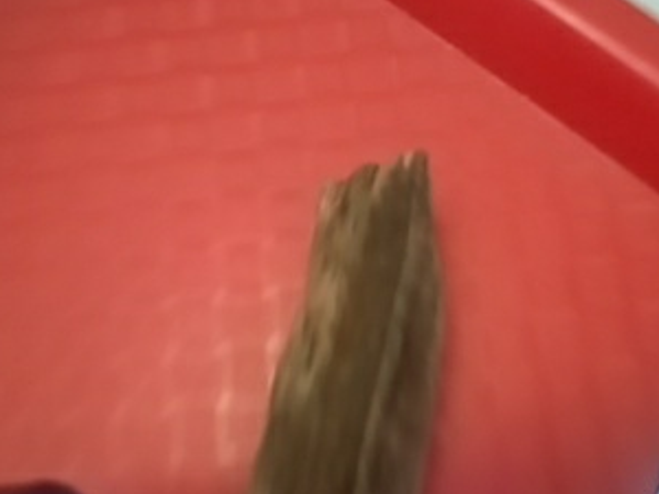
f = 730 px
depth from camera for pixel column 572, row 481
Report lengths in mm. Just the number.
106

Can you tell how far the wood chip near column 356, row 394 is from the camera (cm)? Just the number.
10.2

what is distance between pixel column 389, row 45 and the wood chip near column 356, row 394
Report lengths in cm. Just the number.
6.2

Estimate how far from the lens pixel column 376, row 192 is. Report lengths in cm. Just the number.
11.1

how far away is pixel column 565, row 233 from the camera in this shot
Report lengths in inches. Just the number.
4.6

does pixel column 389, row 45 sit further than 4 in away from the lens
yep

